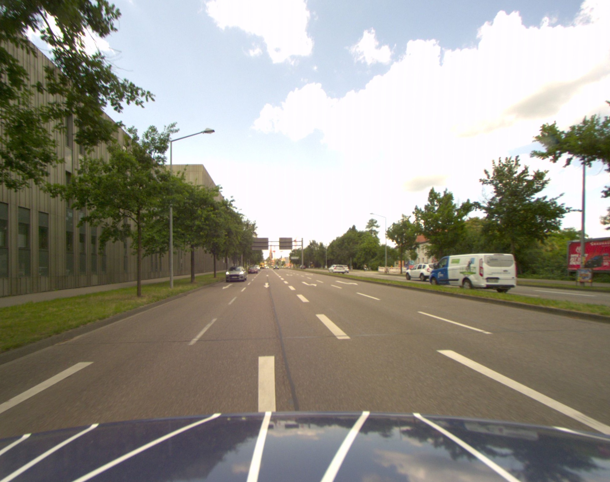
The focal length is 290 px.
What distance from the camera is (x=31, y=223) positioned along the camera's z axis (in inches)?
551

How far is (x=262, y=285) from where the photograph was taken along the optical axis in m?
21.9

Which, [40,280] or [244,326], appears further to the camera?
[40,280]

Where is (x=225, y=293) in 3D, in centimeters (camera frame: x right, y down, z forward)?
(-494, 318, 1680)

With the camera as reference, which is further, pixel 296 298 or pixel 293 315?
pixel 296 298

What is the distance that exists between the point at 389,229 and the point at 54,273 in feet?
135

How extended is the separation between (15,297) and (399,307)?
1787 centimetres

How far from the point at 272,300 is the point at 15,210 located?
45.2 ft

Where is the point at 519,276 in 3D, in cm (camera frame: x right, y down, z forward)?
(926, 164, 1398)

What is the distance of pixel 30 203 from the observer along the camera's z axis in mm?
14018

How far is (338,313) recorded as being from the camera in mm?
9274

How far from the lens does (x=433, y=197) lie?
36.4 metres

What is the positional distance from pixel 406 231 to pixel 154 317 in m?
40.5

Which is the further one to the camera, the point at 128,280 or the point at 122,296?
the point at 128,280

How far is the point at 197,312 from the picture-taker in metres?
9.99

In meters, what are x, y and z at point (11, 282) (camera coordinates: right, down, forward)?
(-14.62, 2.03, 12.43)

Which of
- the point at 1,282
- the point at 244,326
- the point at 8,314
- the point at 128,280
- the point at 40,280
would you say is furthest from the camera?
the point at 128,280

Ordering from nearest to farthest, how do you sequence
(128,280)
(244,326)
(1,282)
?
(244,326) → (1,282) → (128,280)

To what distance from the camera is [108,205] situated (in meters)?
13.1

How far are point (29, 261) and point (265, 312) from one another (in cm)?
1395

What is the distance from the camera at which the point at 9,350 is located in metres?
4.68

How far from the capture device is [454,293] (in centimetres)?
1261

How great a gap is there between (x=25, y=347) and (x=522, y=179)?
30256 mm
